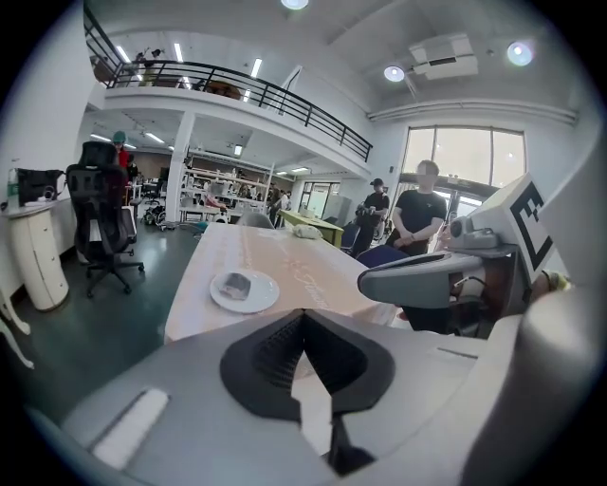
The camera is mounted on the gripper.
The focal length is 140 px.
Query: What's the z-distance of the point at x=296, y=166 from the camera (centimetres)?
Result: I'd estimate 498.7 centimetres.
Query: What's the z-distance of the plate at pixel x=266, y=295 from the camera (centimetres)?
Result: I'd estimate 29.5 centimetres.
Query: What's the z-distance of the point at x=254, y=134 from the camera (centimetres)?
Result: I'd estimate 302.3 centimetres.
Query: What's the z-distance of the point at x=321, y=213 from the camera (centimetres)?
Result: I'd estimate 583.6 centimetres.
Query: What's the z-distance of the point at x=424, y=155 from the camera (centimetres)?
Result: I'd estimate 317.6 centimetres.
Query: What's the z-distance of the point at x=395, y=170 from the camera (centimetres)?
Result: I'd estimate 377.0 centimetres.
